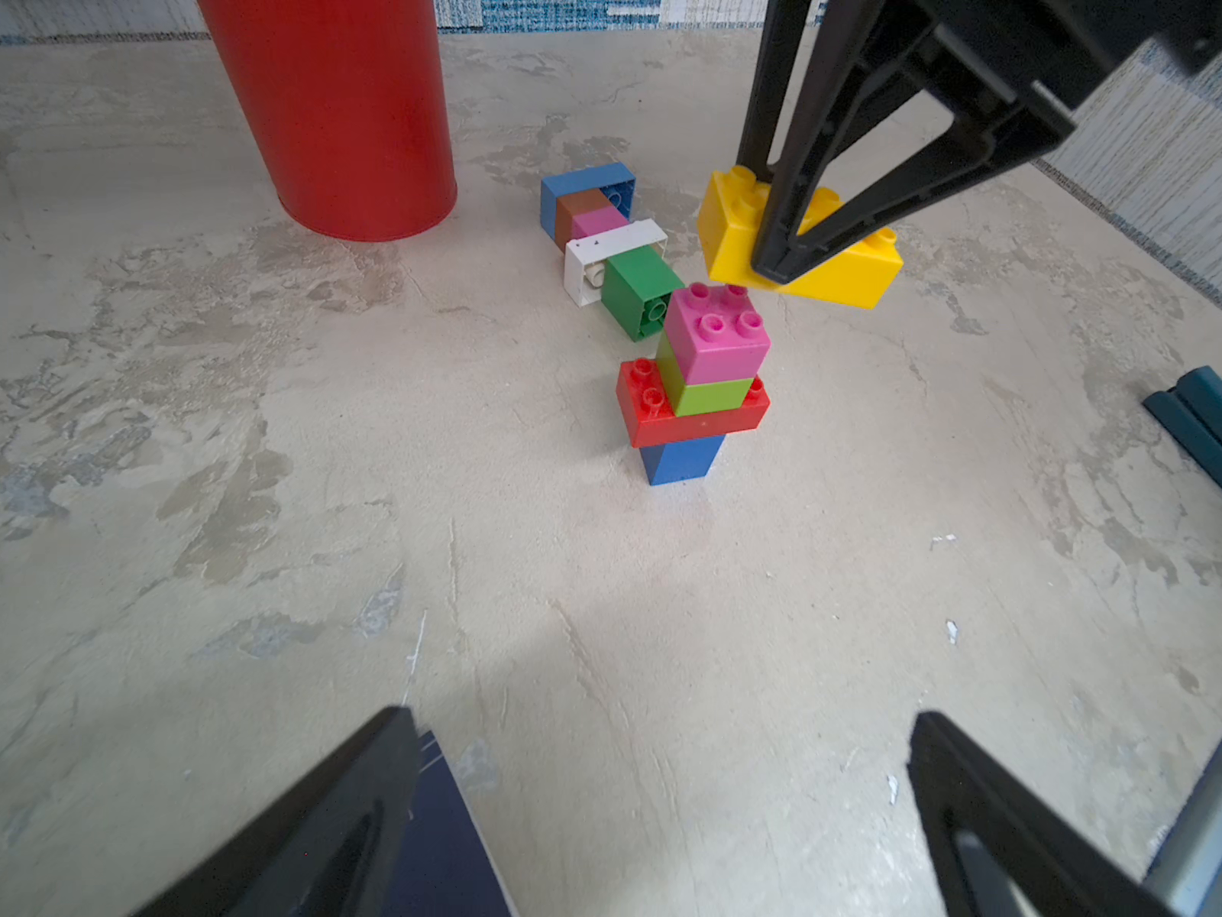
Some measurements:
Prompt: Determine whether the pink brick @ [716, 326] is narrower than 0.054 m.
Response: Yes.

Prompt: Find the distance between the yellow oblong lego brick @ [853, 278] and the camera.
Response: About 0.171 m.

Prompt: depth from camera for the pink brick @ [716, 326]
Response: About 0.184 m.

Prompt: Can you estimate how far the pink brick @ [716, 326] is from the green brick @ [639, 284]?
Response: About 0.120 m.

